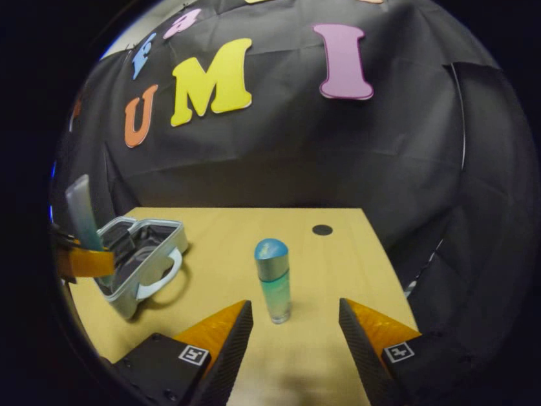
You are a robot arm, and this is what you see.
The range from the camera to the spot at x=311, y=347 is 237mm.
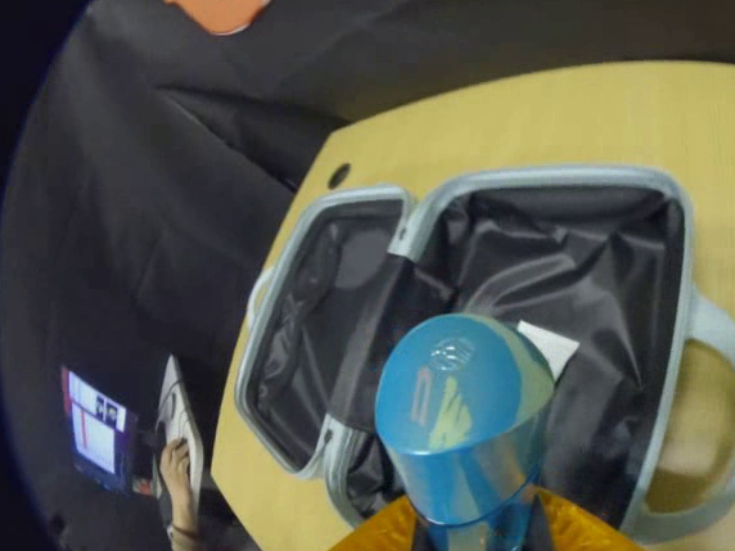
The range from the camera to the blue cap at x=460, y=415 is 65mm.
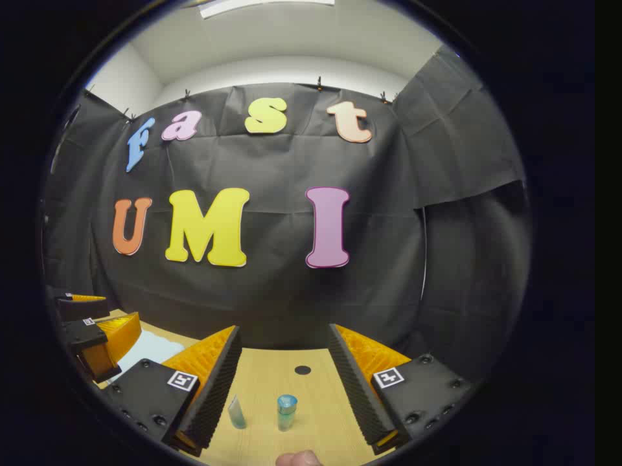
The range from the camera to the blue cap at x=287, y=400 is 287mm.
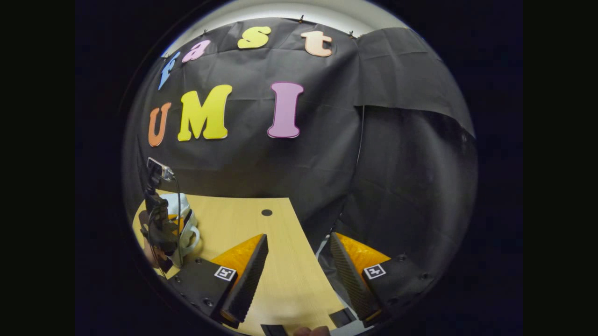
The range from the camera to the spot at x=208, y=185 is 759mm.
